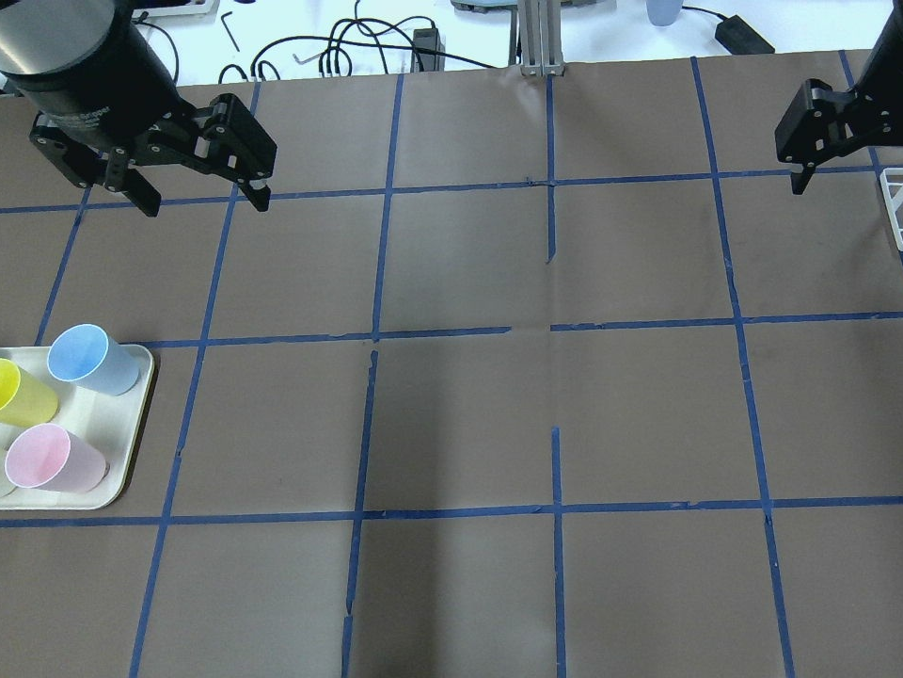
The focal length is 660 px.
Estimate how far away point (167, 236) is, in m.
0.986
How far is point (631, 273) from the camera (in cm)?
91.1
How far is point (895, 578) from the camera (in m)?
0.739
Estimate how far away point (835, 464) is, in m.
0.791
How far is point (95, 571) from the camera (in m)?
0.780
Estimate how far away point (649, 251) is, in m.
0.926
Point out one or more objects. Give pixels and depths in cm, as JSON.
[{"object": "aluminium frame post", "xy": [540, 21], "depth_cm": 97.0}, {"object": "blue cup on desk", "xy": [660, 12], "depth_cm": 117.6}, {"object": "black desk power brick", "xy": [732, 32], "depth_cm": 115.9}, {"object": "pink plastic cup", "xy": [48, 456], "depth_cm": 80.7}, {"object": "black allen key", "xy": [227, 14], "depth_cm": 129.1}]
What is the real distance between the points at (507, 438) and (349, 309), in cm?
29.1
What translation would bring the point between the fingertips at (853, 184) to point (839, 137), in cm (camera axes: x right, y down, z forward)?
-3.7, -2.1, -5.7
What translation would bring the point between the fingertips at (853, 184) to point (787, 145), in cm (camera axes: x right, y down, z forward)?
-7.5, -1.6, -5.5
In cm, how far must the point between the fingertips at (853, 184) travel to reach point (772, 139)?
9.8
